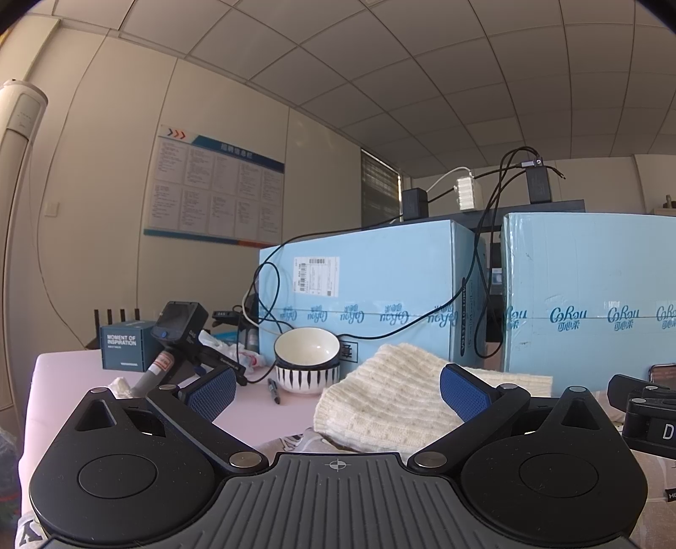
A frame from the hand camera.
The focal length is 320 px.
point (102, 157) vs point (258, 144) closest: Point (102, 157).
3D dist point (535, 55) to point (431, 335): 2.47 metres.
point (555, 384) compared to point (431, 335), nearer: Point (555, 384).
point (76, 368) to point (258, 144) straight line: 2.30 metres.
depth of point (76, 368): 0.49 metres.
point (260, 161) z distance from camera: 2.37 metres.
